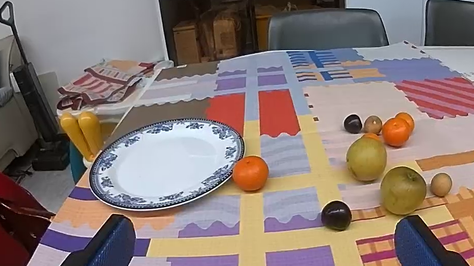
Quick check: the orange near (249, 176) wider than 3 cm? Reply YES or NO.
YES

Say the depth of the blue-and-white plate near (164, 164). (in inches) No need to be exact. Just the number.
16

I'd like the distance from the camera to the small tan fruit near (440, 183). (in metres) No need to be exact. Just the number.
0.31

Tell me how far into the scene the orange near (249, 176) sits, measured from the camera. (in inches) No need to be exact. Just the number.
13

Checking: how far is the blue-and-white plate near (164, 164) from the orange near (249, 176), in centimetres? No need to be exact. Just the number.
14

